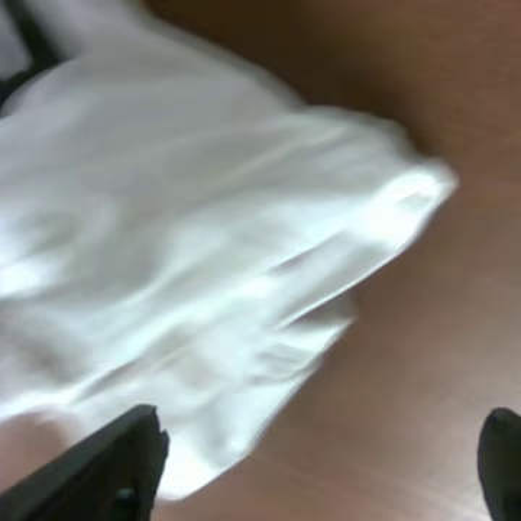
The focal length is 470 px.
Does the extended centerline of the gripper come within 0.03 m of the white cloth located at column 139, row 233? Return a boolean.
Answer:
false
